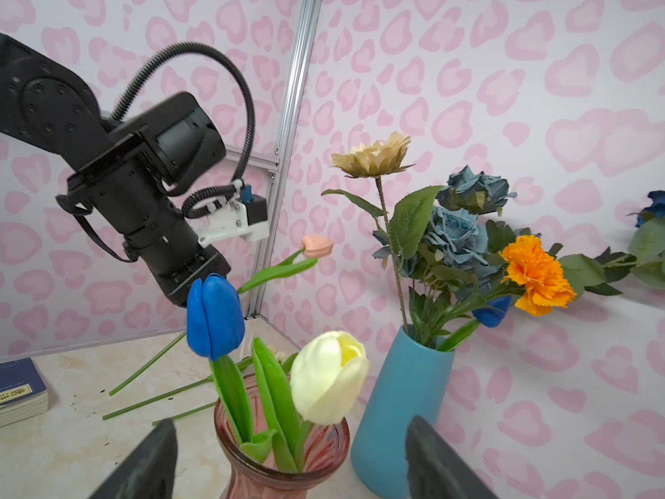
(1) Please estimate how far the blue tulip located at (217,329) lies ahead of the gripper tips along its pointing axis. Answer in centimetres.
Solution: 6.8
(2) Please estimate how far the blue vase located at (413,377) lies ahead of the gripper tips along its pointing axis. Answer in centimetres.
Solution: 22.3
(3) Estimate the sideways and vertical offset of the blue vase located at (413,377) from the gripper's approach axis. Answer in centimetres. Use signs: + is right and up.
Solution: [+16.0, -21.4]
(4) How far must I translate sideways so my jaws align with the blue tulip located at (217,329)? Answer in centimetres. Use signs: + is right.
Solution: -3.6
